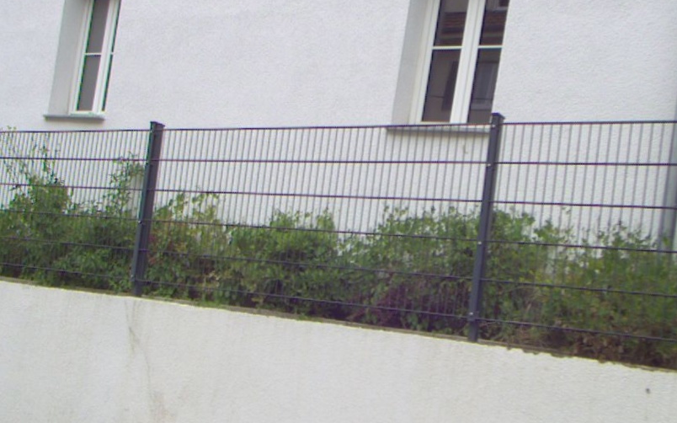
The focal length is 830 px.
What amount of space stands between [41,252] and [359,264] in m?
2.83

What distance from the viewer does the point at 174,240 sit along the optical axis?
6.56 metres

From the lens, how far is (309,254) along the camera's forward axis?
18.9ft

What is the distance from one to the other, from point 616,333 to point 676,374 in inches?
20.8

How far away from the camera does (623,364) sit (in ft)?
13.0

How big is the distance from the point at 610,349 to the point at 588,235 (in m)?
1.12

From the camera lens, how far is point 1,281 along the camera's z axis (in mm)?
6654

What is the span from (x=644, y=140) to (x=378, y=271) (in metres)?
1.86

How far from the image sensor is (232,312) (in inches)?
220

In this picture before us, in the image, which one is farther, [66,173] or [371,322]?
[66,173]

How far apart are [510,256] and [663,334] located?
119 cm

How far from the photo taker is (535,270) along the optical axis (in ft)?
16.8

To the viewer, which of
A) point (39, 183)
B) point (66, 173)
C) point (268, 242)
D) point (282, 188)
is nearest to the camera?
point (268, 242)

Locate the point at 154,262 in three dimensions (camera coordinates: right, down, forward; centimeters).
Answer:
(-142, 39, 649)

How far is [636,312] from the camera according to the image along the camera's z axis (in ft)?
13.3

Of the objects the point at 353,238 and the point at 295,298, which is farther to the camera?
the point at 353,238

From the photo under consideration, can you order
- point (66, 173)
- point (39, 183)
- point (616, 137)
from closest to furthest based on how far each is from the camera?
1. point (616, 137)
2. point (39, 183)
3. point (66, 173)

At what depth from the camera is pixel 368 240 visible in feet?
19.9

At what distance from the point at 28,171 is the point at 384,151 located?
2.98 metres

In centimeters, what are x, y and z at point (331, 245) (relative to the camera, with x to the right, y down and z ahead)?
(-5, 24, 592)

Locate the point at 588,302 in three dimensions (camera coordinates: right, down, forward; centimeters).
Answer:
(129, 44, 421)

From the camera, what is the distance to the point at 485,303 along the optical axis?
439 cm

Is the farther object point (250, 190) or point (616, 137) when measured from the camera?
point (250, 190)
